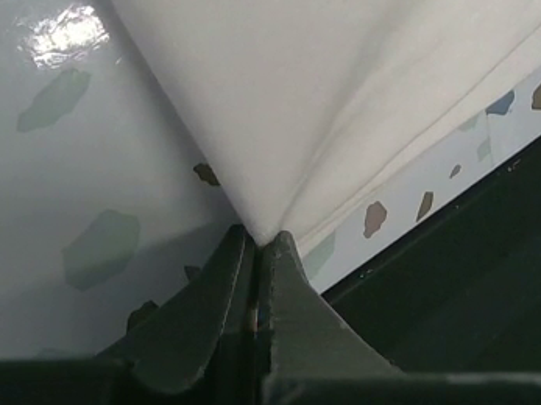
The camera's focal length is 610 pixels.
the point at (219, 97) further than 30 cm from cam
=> No.
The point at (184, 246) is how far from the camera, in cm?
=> 14.7 cm.
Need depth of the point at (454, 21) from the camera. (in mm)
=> 158 mm.
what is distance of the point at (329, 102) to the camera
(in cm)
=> 14.2 cm.
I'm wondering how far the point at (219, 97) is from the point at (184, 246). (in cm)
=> 3.9 cm.
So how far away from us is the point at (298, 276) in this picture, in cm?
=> 11.1 cm.
